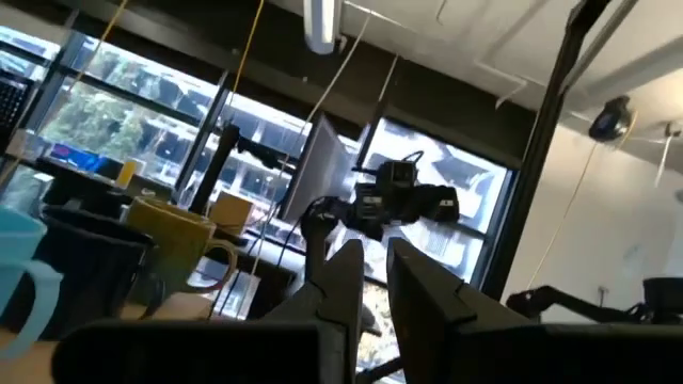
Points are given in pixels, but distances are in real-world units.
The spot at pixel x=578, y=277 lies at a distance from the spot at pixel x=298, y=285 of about 345 cm.
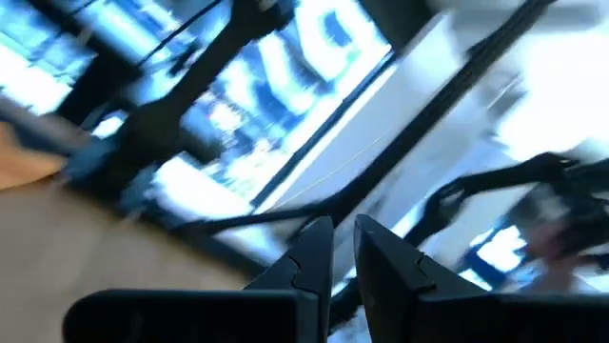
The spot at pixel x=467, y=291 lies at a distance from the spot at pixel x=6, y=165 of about 47 cm.
